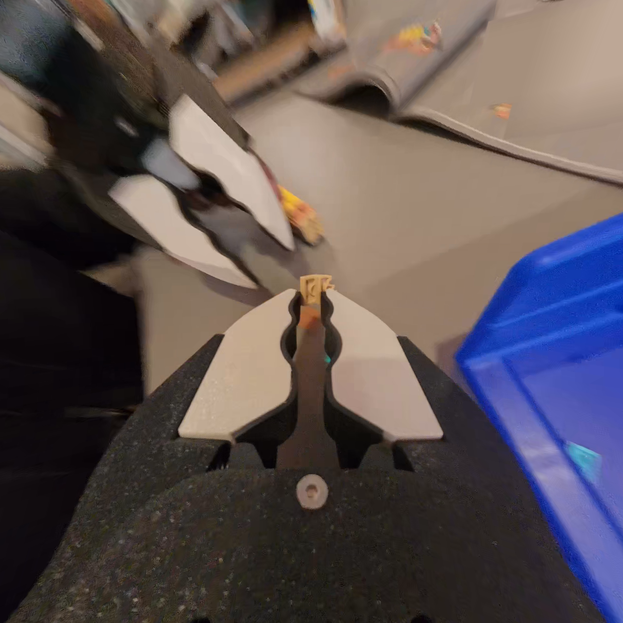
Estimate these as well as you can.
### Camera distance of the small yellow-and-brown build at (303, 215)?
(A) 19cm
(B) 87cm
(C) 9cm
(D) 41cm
A

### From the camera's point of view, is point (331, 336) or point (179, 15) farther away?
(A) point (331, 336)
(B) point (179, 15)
B

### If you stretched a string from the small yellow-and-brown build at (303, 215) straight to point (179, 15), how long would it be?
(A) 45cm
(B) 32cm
A

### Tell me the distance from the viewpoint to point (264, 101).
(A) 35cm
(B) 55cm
A

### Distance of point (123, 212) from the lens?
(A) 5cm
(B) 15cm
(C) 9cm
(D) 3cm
B

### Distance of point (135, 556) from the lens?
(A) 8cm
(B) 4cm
B

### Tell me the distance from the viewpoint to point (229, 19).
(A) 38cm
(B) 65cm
A

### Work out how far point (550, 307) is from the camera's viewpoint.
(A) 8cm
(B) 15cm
A

